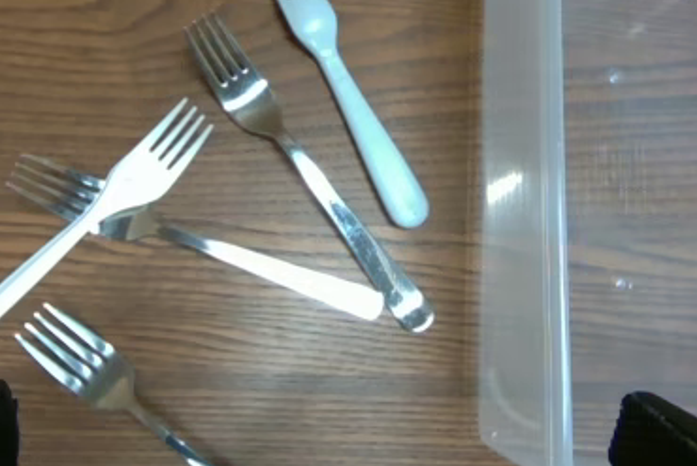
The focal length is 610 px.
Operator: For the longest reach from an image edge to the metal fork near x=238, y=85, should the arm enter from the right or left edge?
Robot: right
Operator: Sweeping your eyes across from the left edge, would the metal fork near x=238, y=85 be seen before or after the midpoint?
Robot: before
